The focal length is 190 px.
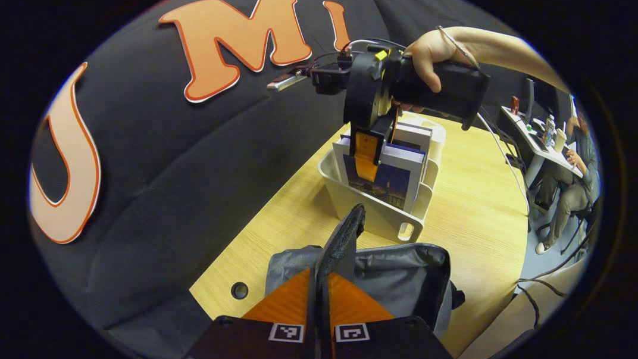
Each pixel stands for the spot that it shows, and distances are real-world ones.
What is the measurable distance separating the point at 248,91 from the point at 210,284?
591 mm

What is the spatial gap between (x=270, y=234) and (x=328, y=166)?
0.278 m

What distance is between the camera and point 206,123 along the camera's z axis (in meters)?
0.310

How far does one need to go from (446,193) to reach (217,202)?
2.038ft

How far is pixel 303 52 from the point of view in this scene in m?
0.413

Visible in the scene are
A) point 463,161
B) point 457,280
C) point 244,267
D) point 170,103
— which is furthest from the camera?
point 463,161

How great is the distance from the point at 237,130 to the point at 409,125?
1.186 feet

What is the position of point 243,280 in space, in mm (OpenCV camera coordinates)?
(-199, 299, 407)

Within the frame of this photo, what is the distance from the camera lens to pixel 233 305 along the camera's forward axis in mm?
350

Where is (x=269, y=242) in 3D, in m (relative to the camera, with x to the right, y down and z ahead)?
(-0.136, 0.196, 0.487)

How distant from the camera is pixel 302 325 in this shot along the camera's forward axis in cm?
5.5

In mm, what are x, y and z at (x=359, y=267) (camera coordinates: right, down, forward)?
(86, 207, 352)

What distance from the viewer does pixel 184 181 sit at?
31.7 cm

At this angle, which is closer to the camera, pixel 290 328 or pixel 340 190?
pixel 290 328

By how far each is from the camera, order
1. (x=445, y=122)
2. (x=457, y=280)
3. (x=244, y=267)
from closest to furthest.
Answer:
1. (x=457, y=280)
2. (x=244, y=267)
3. (x=445, y=122)

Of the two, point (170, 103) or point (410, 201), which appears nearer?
point (170, 103)

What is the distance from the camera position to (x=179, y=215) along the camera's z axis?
1.076 ft

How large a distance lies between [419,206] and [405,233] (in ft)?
0.252

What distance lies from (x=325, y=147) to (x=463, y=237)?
0.586m

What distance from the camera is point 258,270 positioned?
42.4 cm

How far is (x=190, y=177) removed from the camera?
1.070 feet

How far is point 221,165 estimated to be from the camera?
1.269 feet

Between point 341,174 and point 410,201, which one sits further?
point 341,174
